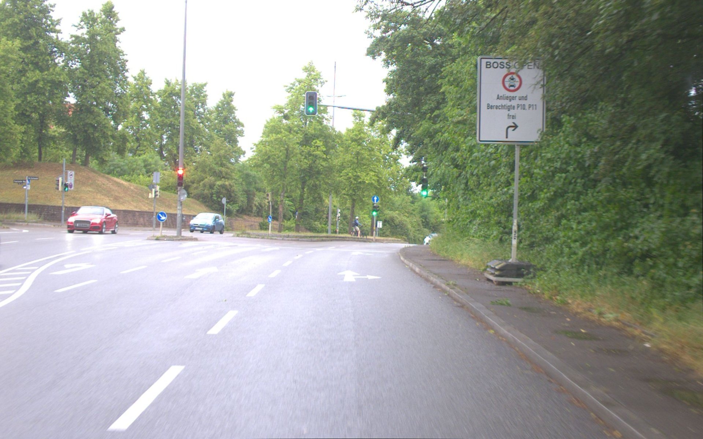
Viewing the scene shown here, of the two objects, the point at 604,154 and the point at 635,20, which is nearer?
the point at 635,20

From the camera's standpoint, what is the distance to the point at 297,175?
78.6 meters

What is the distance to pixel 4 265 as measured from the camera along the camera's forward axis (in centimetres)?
2620

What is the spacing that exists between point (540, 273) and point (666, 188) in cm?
473

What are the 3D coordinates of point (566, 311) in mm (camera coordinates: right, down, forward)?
(2898, 1272, 16723)

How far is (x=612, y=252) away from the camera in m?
19.9

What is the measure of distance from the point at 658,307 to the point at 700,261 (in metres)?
0.72

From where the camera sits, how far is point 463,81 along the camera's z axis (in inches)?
1622

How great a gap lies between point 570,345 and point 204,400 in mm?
4372

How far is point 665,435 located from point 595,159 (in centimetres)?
1217

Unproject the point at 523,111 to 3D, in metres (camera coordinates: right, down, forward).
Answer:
(3.20, -1.89, 23.08)

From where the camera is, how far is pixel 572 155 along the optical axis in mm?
20390

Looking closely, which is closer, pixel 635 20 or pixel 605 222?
pixel 635 20

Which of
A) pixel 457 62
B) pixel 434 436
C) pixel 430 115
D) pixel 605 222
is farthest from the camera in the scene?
pixel 430 115

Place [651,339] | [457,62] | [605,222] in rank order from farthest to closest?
[457,62] → [605,222] → [651,339]

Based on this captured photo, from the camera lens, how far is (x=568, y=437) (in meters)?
8.00

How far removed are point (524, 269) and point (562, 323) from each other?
25.0 ft

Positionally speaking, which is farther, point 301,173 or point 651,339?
point 301,173

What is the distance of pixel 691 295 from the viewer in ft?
46.4

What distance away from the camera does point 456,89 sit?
40.8 meters

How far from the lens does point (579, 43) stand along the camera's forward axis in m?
15.2

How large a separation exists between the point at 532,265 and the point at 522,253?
7.03 ft

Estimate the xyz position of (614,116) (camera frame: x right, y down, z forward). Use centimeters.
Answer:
(413, -153, 1955)
